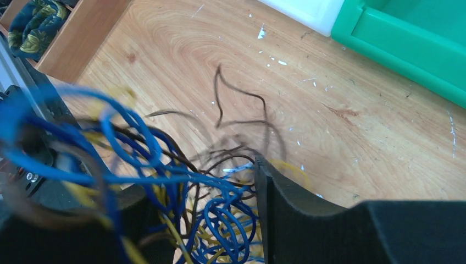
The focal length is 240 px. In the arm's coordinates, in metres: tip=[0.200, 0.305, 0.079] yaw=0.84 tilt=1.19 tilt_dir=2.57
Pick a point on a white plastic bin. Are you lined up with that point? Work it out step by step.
White plastic bin: pixel (314, 13)
Going straight down, the gripper lands at: (252, 173)
Gap right in the picture: about 0.065 m
Gap up in the picture: about 0.119 m
Picture right, in the arm's axes = (cos(yaw), sin(yaw)) = (cos(0.84), sin(0.84)) = (0.667, 0.745)
Picture up, in the arm's axes = (-sin(yaw), cos(yaw)) = (-0.745, 0.667)
Move = gap right * picture right + gap up * picture up = 0.065 * (0.667, 0.745) + 0.119 * (-0.745, 0.667) = (-0.045, 0.128) m
New position = tip + move = (0.200, 0.305) + (-0.045, 0.128) = (0.155, 0.433) m
Distance to move = sqrt((-0.045)^2 + 0.128^2) = 0.136 m
Lined up (within 0.02 m)? 0.136 >= 0.02, so no
